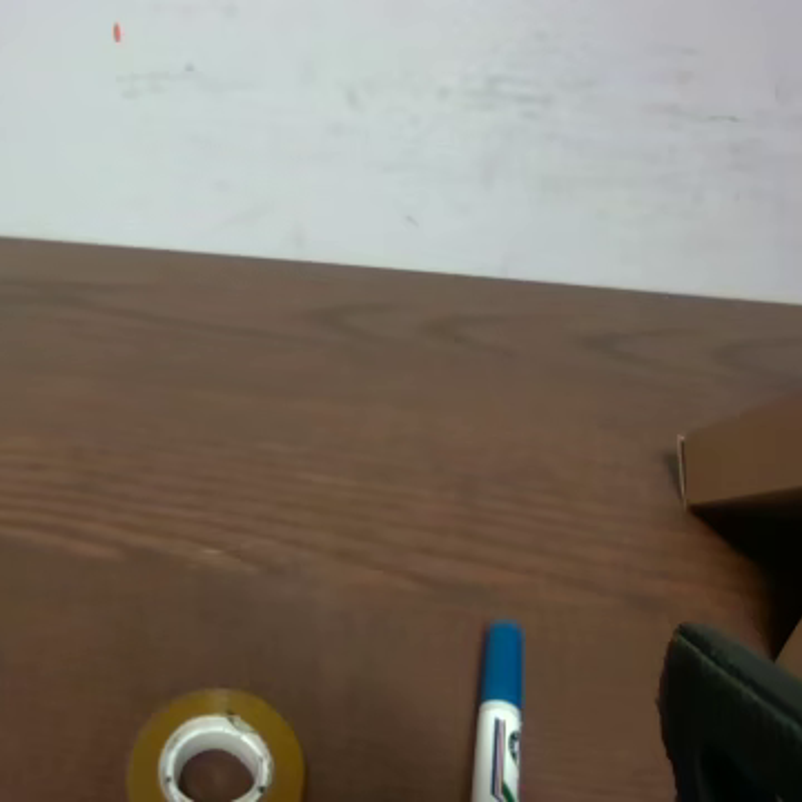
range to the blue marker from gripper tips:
19.1 centimeters.
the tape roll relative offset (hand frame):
3.4 centimeters to the left, 12.8 centimeters down, 9.7 centimeters forward.
